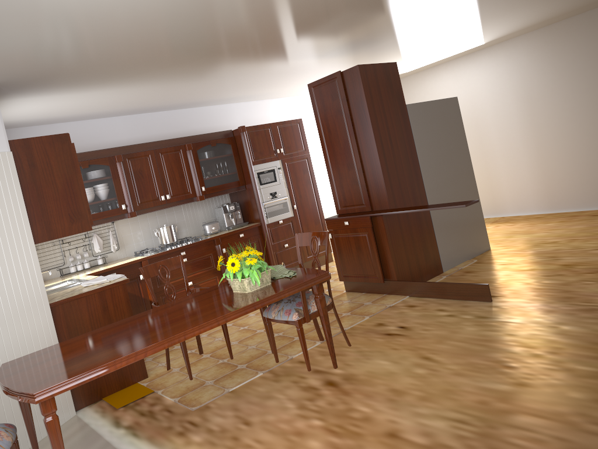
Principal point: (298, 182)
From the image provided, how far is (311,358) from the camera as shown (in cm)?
377

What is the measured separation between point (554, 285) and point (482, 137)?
3912mm

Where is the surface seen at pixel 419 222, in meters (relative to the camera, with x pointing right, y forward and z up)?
(1.20, 5.12, -0.39)

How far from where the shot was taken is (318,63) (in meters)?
5.69

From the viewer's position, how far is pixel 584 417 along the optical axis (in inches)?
91.0

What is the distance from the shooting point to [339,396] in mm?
3066

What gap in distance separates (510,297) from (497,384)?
147cm

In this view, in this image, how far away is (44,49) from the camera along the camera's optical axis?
322cm

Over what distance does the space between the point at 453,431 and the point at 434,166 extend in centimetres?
330

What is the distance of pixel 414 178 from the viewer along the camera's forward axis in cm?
515

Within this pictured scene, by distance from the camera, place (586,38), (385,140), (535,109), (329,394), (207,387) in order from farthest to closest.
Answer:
(535,109) → (586,38) → (385,140) → (207,387) → (329,394)

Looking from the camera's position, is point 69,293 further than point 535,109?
No

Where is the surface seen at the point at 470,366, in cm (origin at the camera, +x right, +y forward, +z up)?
(102, 306, -109)

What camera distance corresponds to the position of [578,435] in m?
2.20

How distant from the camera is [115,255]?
591 cm

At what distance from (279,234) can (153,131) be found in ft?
6.67

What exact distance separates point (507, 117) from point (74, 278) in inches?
234

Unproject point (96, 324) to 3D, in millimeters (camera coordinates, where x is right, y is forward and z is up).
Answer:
(-1547, 3947, -1081)

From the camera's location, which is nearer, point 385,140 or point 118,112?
point 385,140

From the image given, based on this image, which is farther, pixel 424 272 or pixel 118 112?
pixel 118 112

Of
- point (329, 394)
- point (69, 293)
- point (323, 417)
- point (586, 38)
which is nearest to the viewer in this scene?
point (323, 417)

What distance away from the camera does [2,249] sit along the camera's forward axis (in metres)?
3.45

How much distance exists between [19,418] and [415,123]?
415cm
